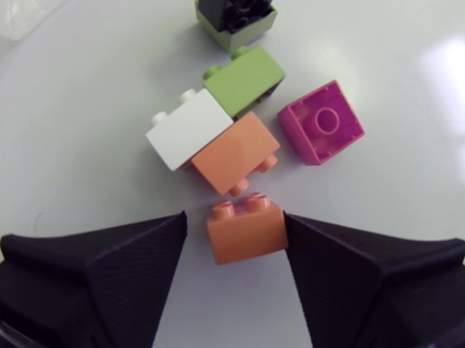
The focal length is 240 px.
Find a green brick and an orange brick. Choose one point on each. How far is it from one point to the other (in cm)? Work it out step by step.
Green brick: pixel (239, 82), depth: about 9.8 cm
Orange brick: pixel (246, 226), depth: about 9.6 cm
Gap across the image: about 5.9 cm
Depth gap = 9.8 - 9.6 = 0.2 cm
Distance = sqrt(gap across the image^2 + depth gap^2) = sqrt(5.9^2 + 0.2^2) = 5.9 cm
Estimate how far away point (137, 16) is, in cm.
12.8
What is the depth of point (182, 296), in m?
0.122
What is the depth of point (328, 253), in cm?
6.3
